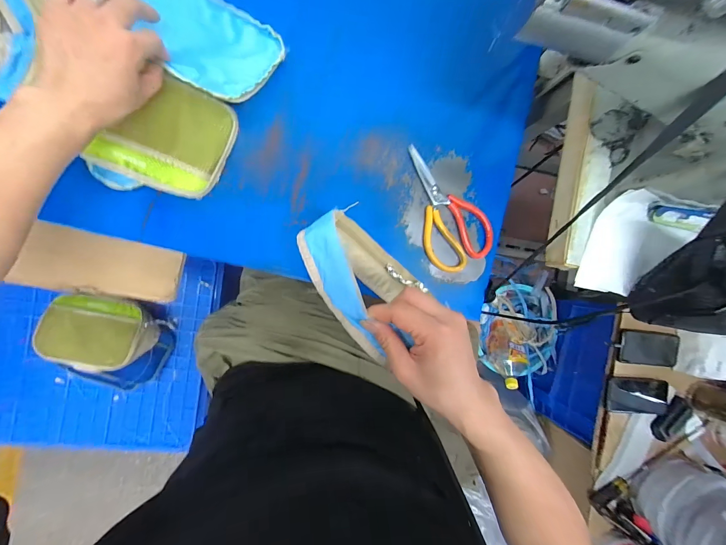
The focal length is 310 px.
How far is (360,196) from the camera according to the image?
46.6 cm

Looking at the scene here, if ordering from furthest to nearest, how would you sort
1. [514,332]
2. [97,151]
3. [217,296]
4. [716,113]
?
[514,332] → [217,296] → [97,151] → [716,113]

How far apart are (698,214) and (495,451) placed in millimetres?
398

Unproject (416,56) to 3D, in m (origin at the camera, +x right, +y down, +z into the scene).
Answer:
(0.087, -0.354, 0.513)

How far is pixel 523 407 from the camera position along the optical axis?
959 mm

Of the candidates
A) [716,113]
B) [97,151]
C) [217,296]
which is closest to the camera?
[716,113]

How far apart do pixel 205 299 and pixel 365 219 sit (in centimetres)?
47.7

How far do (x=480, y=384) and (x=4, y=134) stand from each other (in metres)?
0.471

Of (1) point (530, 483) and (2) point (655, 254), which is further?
(2) point (655, 254)

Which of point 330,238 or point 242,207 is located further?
point 242,207

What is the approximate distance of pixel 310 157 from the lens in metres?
0.438

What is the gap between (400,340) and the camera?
30.3 centimetres

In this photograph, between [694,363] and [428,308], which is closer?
[428,308]

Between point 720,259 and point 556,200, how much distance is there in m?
0.177

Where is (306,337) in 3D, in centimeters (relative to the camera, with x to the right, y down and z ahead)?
(-8.6, 9.9, 47.9)

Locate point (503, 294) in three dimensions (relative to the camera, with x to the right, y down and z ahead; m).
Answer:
(0.444, 0.069, 0.991)

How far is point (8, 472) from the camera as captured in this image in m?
0.959

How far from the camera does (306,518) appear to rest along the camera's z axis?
307 millimetres

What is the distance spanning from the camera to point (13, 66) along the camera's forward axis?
35.8 cm

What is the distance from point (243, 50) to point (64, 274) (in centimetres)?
38.9

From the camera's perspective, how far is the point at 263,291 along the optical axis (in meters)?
0.493

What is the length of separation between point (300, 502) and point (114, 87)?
45.7cm

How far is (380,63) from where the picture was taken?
1.756 ft
